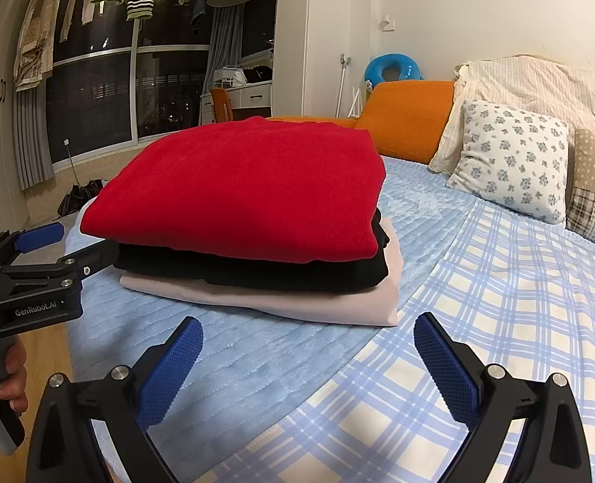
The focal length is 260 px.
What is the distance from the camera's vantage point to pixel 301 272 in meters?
0.214

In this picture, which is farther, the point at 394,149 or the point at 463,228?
the point at 394,149

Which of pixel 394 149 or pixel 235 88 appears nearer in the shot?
pixel 394 149

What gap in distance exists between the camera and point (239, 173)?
20.5cm

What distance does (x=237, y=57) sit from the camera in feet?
7.424

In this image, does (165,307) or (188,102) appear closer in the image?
(165,307)

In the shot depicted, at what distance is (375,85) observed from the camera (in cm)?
120.0

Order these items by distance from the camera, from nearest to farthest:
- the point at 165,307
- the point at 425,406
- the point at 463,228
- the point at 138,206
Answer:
the point at 425,406 → the point at 138,206 → the point at 165,307 → the point at 463,228

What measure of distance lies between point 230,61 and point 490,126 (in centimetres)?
260.8

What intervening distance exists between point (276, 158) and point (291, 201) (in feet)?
0.174

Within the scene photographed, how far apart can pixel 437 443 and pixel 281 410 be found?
0.118 meters

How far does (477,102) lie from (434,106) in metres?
0.201

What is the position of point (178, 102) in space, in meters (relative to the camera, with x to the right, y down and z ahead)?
(-1.209, -1.385, 2.177)

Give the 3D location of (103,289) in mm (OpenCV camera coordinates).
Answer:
(-233, 57, 248)

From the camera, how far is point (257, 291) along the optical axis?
0.232 meters

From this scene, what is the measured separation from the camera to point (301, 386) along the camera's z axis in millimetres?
181

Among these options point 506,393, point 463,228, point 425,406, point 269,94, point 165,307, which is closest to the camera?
point 506,393

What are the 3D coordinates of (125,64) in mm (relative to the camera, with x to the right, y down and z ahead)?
(-1607, -1611, 1603)

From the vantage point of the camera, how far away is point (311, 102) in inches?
50.51

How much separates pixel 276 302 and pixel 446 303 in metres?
0.195

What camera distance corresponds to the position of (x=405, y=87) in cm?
98.9

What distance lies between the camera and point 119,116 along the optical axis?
5.932 feet

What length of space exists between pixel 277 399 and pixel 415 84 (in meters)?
1.279
